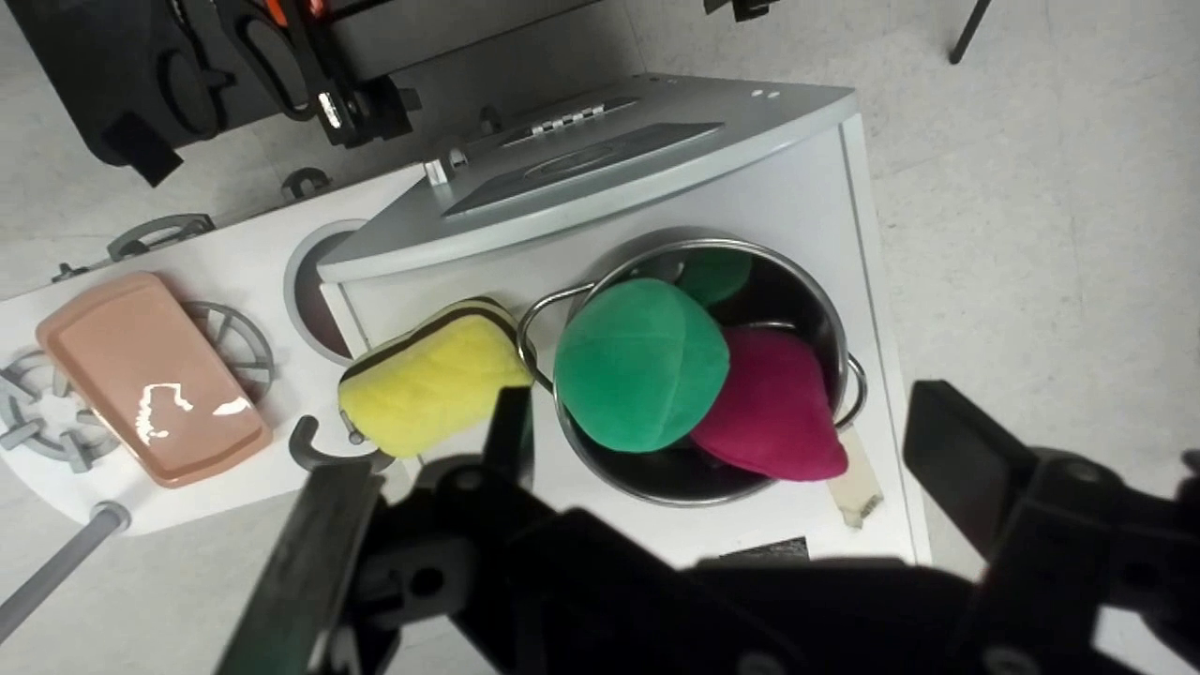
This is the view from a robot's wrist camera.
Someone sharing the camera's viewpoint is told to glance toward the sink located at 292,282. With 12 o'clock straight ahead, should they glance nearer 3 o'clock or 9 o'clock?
9 o'clock
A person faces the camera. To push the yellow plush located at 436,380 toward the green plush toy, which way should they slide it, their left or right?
left
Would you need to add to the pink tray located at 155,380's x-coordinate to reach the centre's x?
yes
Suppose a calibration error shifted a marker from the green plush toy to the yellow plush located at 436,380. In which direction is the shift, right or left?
left
